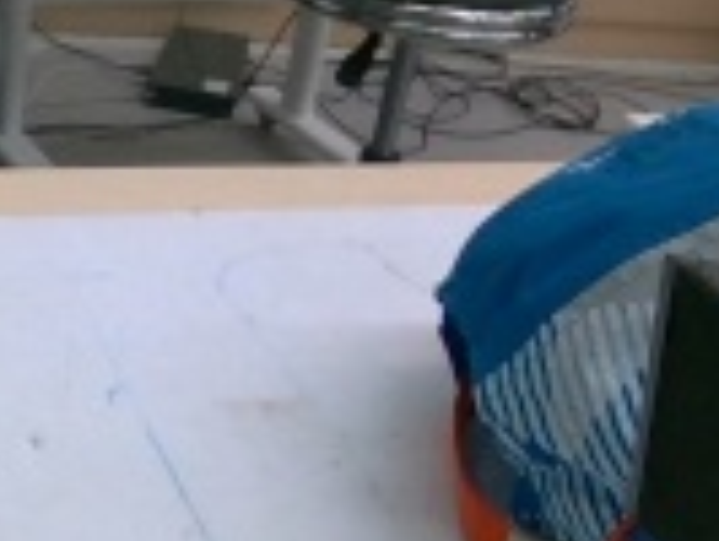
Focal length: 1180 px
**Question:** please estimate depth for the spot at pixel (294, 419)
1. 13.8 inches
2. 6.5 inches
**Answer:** 1

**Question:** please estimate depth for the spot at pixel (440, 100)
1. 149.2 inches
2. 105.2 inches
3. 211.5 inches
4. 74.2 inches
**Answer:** 2

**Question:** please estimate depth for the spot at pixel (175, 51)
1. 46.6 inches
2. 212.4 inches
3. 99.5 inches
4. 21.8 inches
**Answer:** 3

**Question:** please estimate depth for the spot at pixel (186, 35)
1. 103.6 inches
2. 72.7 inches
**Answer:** 1

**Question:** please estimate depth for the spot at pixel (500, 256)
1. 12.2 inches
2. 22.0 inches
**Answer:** 1

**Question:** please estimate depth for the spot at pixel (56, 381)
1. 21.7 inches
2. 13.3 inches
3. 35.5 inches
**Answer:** 2

